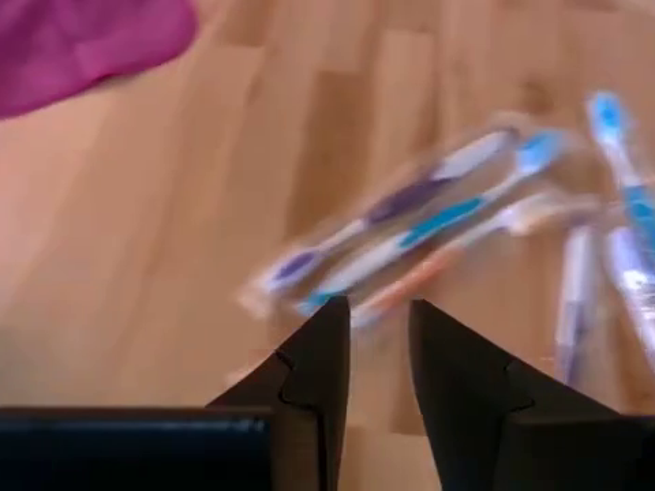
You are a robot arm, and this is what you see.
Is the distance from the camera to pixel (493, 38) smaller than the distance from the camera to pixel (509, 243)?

no

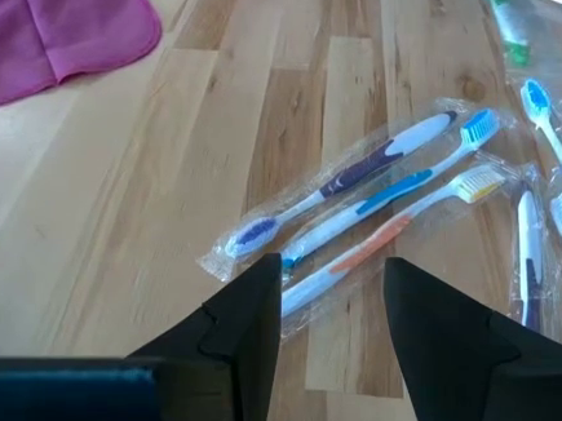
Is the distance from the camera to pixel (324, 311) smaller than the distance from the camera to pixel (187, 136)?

yes

